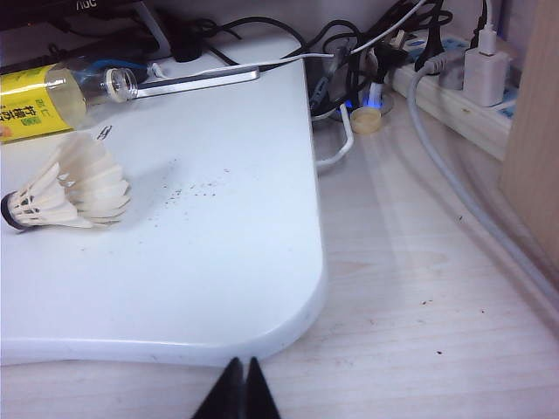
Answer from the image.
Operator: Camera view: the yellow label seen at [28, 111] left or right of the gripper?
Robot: Left
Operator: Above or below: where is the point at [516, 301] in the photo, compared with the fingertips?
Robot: Above
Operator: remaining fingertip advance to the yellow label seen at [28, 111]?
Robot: 30.0 cm
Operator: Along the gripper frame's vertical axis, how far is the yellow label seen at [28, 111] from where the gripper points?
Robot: Down: 3.6 cm
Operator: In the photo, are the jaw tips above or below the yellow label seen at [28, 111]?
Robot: Below
